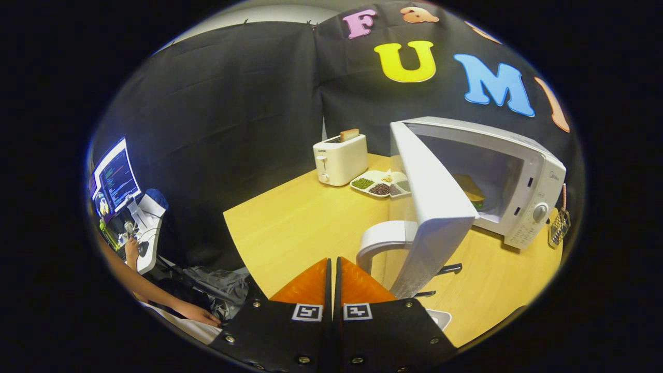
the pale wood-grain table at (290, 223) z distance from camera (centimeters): 45
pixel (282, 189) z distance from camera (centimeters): 67
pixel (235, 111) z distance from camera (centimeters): 67
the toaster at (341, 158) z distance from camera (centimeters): 55
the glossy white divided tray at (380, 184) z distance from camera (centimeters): 56
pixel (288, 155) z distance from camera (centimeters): 99
